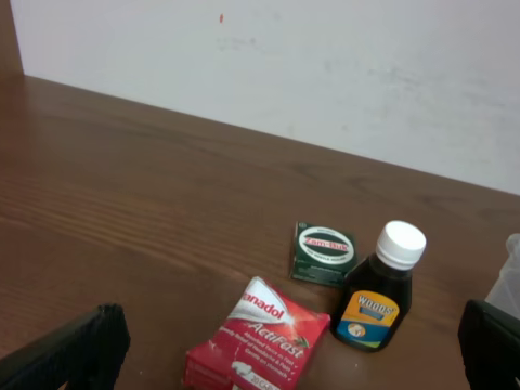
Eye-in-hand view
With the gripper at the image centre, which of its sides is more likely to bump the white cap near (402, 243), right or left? Right.
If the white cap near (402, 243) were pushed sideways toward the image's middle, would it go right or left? Left.
